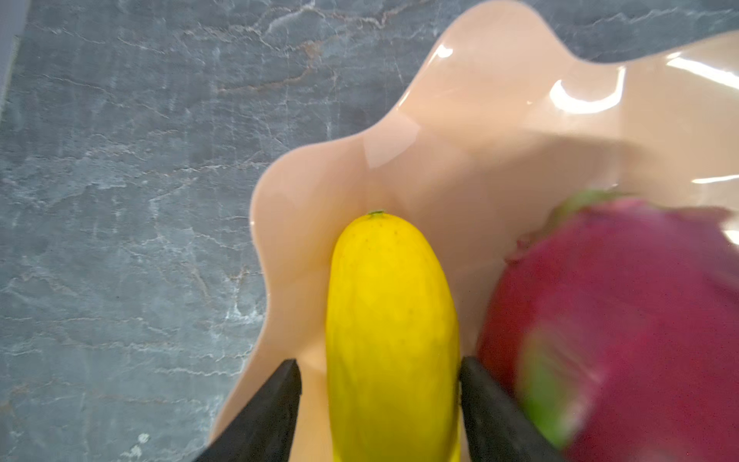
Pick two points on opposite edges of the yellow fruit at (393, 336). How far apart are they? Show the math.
True span ≈ 4.6 cm
Endpoints: (326, 336), (458, 336)
Apparent span = 458 - 326 = 132 px
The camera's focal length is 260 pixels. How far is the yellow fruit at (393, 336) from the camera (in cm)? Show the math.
Distance = focal length * true span / apparent span = 260 * 4.6 / 132 = 9.1 cm
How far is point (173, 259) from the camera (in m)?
0.172
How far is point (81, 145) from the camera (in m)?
0.183
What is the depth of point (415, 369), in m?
0.080
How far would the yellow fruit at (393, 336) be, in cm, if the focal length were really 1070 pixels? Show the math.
Distance = focal length * true span / apparent span = 1070 * 4.6 / 132 = 37.3 cm
